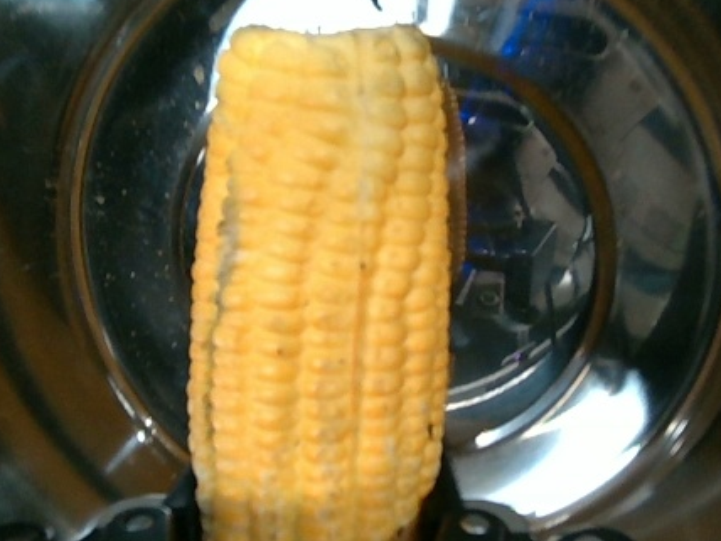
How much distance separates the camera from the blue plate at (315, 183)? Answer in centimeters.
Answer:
Not in the image.
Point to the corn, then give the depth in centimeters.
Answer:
(317, 332), 11.7 cm
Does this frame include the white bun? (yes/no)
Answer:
No.
